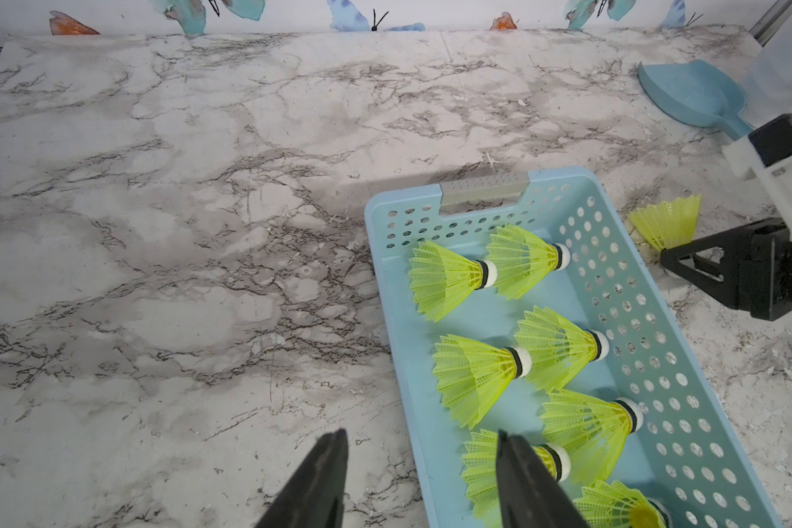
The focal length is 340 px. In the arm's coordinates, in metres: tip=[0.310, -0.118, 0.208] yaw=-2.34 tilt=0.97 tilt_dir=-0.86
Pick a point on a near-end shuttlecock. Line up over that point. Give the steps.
Near-end shuttlecock: at (446, 276)
Spot straight below the gripper: (383, 451)
Error right in the image: about 0.045 m
Error up in the image: about 0.122 m
Image right, in the arm's axes = (cos(yaw), sin(yaw)) = (cos(-2.34), sin(-2.34)) = (-0.696, -0.718)
Image up, in the arm's axes = (-sin(yaw), cos(yaw)) = (0.718, -0.696)
Move = error right * image right + error up * image up = 0.045 * (-0.696, -0.718) + 0.122 * (0.718, -0.696) = (0.056, -0.117) m
Goal = tip + move = (0.310, -0.118) + (0.056, -0.117) = (0.366, -0.235) m
Distance to move = sqrt(0.056^2 + (-0.117)^2) = 0.130 m
Lined up already (within 0.02 m)? 0.130 >= 0.02, so no
